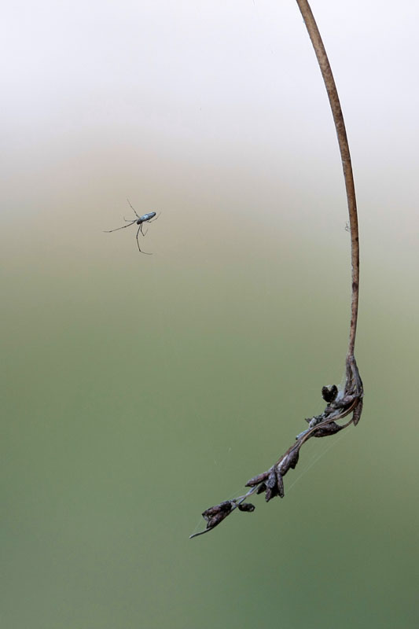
greater camera distance (pixel (354, 405), the spider at (137, 222))	the spider at (137, 222)
pixel (347, 406) z-depth	0.157 m
the spider at (137, 222) → pixel (354, 405) length	0.071 m
